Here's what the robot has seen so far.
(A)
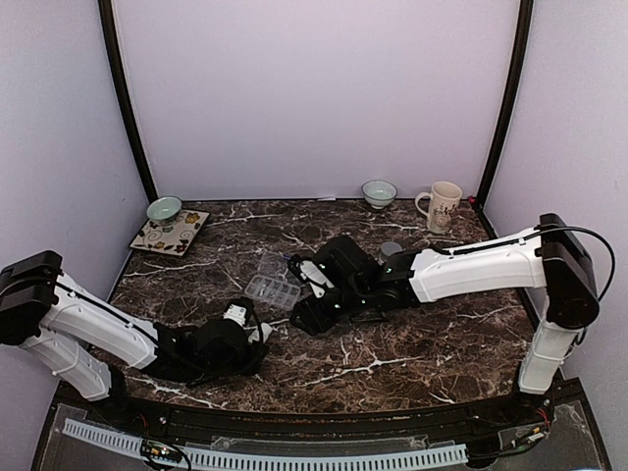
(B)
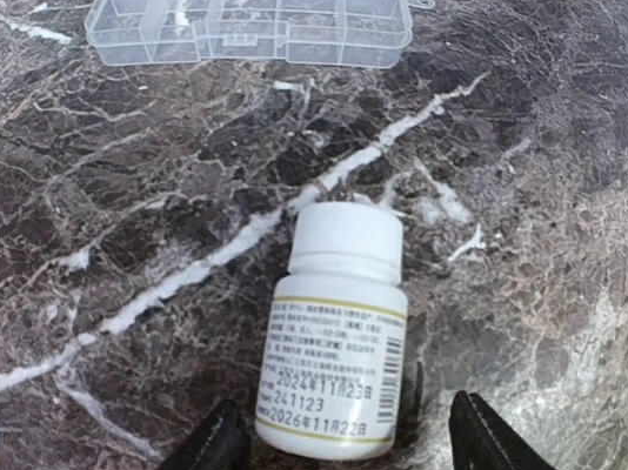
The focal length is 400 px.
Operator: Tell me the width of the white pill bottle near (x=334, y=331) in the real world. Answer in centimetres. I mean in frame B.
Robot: about 3.2 cm
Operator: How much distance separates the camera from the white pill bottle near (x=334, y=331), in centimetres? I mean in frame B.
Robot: about 8.2 cm
